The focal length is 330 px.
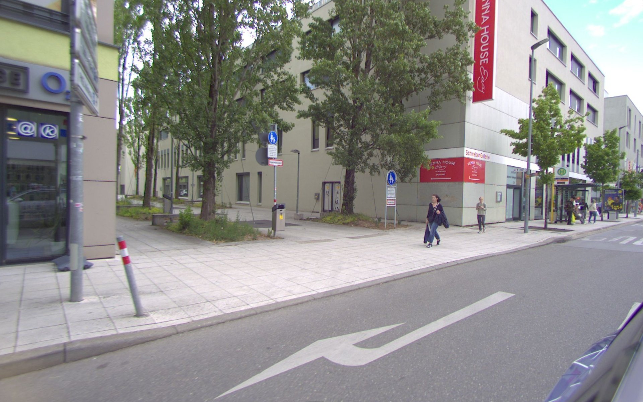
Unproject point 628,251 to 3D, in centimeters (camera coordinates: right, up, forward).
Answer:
(952, -161, 1016)

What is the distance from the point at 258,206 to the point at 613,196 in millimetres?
30208

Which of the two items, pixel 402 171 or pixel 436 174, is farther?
pixel 436 174

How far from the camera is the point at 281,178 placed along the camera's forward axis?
93.0ft

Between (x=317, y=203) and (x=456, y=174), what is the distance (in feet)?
35.5

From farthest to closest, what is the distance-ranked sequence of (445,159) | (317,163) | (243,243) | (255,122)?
(317,163) → (445,159) → (255,122) → (243,243)

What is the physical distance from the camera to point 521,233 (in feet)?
46.1

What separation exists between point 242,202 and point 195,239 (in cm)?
2376

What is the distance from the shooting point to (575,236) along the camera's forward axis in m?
13.8

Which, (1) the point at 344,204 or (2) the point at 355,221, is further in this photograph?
(1) the point at 344,204

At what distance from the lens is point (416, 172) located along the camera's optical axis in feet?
51.0

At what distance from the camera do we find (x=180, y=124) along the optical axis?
36.0ft

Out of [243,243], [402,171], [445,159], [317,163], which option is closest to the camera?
[243,243]

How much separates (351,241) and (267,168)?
2041 centimetres

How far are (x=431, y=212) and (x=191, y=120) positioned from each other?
27.8 ft

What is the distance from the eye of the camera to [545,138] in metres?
16.4

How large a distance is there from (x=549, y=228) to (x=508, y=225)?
67.4 inches

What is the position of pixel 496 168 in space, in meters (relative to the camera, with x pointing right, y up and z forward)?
(10.13, 1.58, 18.82)

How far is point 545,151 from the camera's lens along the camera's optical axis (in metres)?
16.1

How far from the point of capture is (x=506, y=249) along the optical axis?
33.5 ft

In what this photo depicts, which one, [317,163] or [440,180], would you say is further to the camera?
[317,163]

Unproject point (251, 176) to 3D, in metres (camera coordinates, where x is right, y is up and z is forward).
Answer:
(-6.32, 1.95, 32.13)

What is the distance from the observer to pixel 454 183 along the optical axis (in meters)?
17.0
